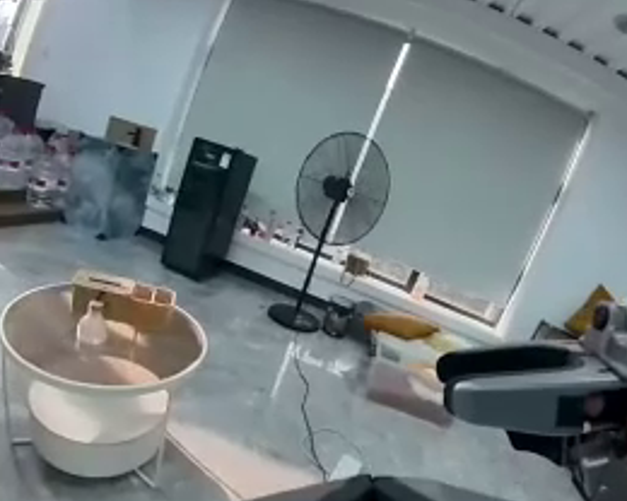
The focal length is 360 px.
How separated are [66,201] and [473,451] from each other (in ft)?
13.145

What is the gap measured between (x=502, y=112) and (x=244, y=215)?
106.61 inches

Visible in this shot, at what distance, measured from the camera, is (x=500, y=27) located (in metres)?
2.698

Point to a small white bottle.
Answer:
(92, 323)

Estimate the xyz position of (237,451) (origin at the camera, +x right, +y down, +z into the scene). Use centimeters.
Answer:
(-34.0, 83.6, 140.0)

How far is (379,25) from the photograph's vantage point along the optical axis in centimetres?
324.2

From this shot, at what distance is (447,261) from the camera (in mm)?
3350

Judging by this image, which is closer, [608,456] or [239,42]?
[608,456]

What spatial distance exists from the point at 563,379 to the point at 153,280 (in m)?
2.961

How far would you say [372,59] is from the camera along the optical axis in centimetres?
329.3

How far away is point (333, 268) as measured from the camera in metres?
3.473

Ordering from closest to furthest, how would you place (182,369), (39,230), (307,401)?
(182,369)
(307,401)
(39,230)

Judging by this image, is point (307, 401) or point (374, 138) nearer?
point (307, 401)

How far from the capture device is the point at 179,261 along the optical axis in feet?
10.110

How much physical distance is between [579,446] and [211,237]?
304.8cm

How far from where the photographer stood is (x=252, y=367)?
208.2 centimetres

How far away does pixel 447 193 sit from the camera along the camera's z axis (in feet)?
10.761

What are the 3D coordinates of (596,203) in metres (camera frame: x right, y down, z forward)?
(2.640, -0.511, 2.826)
